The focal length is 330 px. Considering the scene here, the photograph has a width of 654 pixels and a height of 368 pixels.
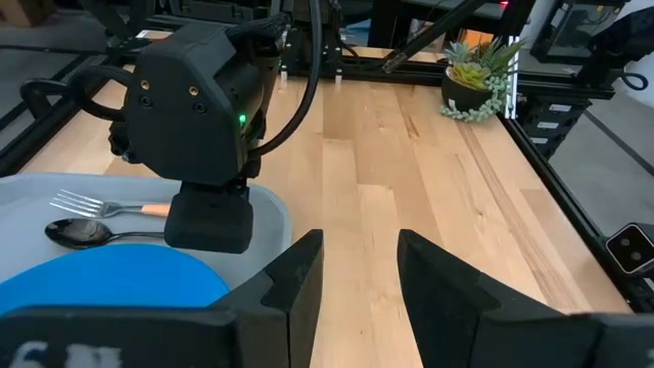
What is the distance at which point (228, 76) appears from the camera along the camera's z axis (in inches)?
6.82

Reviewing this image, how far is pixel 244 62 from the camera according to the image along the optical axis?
19.1 centimetres

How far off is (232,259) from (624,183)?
2.677 m

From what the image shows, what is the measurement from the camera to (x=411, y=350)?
0.994 ft

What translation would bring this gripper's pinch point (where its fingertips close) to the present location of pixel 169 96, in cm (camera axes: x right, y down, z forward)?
(-9.0, -6.5, 5.5)

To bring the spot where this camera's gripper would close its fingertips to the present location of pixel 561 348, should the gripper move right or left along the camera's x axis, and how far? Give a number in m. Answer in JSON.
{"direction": "right", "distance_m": 0.016}

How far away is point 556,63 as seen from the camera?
3426 mm

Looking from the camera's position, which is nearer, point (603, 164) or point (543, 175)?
point (543, 175)

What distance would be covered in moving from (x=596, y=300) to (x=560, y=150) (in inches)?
95.50

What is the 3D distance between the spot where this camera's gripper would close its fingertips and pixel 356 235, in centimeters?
28.8

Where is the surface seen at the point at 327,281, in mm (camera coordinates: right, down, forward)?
(-2, 98, 346)

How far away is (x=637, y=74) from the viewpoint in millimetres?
688

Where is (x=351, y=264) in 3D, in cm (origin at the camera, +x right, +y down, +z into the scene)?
(2.3, 8.4, 36.4)

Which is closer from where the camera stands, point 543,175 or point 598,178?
point 543,175

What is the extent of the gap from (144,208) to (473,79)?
0.555m

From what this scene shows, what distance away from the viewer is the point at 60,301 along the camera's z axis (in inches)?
11.55

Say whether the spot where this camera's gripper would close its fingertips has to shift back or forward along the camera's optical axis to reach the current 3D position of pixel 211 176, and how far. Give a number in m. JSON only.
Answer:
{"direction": "forward", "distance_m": 0.081}

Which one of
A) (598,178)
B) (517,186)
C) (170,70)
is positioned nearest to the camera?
(170,70)

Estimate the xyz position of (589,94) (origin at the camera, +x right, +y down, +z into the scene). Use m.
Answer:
(0.576, -0.207, 0.727)

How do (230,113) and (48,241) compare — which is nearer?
(230,113)

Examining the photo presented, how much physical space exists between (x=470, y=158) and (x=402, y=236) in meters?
0.482

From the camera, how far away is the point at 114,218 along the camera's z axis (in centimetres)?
37.7

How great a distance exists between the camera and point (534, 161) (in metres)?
0.538

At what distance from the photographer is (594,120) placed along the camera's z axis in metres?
2.735

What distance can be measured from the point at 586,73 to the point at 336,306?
0.786 metres

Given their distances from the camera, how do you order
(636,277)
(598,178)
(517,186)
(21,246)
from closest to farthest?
(21,246) → (636,277) → (517,186) → (598,178)

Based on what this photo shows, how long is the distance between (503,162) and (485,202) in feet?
0.381
